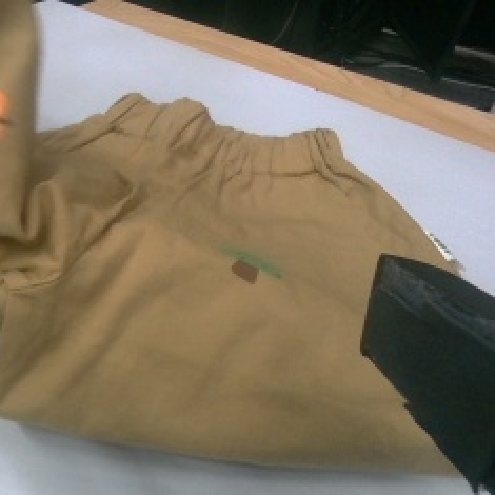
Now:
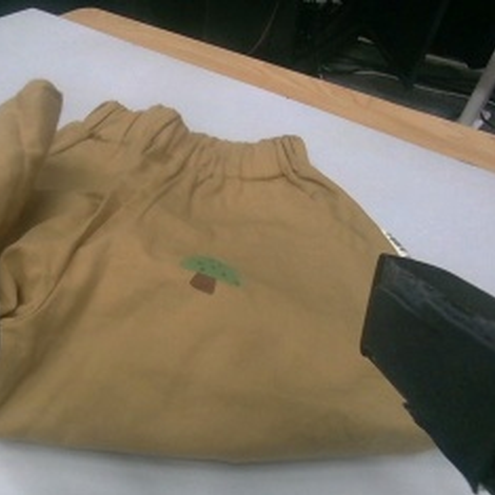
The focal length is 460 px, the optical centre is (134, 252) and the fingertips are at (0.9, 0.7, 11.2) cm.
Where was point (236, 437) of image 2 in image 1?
[267, 442]
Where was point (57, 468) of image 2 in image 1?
[74, 462]
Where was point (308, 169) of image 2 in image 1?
[343, 164]
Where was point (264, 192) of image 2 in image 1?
[296, 189]
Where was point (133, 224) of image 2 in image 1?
[159, 222]
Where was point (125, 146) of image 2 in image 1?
[149, 141]
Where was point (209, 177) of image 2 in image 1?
[238, 174]
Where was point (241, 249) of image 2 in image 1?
[272, 248]
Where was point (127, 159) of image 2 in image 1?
[152, 154]
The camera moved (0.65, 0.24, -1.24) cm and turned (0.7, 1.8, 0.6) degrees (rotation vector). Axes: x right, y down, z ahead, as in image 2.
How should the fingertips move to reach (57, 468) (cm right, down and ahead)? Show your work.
In image 1: (74, 462)
Lens distortion: small
Without the rotation = (74, 462) rotated by (-0.7, -1.8, -0.6) degrees = (61, 471)
Shift in x = 61 - 57 = 4 px, too small to triangulate
Depth by eye ≈ 19.3 cm
Right of the camera = (x - centre x) × depth / focal length = (57 - 134) × 19.3 / 460 = -3.2 cm
Down from the camera = (y - centre y) × depth / focal length = (468 - 252) × 19.3 / 460 = 9.1 cm
From the fingertips = (right, down, depth) - fingertips = (-3.2, 9.1, 19.3) - (0.9, 0.7, 11.2) = (-4.1, 8.4, 8.1) cm
Would closing now pinch that exact spot? no
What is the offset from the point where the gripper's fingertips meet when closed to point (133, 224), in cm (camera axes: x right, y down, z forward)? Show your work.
In image 1: (159, 222)
Lens distortion: small
Without the rotation = (159, 222) rotated by (-0.7, -1.8, -0.6) degrees = (144, 227)
Shift in x = 144 - 133 = 11 px
Pixels from centre = 144 - 134 = 10 px
Depth = (focal length × move right - pixels from centre × move ahead) / shift = (460 × 0.65 - 10 × (-1.24)) / 11 = (299 - (-12.4)) / 11 = 311.4 / 11 = 28.3 cm
Right of the camera = (x - centre x) × depth / focal length = (133 - 134) × 28.3 / 460 = -0.1 cm
Down from the camera = (y - centre y) × depth / focal length = (224 - 252) × 28.3 / 460 = -1.7 cm
From the fingertips = (right, down, depth) - fingertips = (-0.1, -1.7, 28.3) - (0.9, 0.7, 11.2) = (-1.0, -2.4, 17.1) cm
Would closing now pinch that exact spot? no
